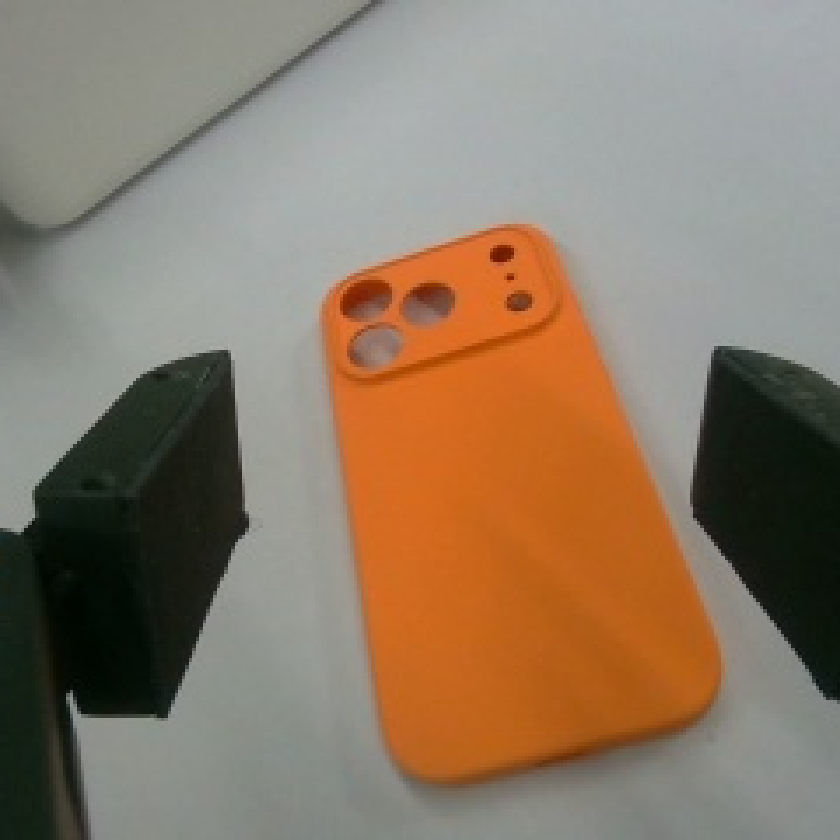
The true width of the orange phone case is 7.1 centimeters.
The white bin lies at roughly 27.5 centimeters from the camera.
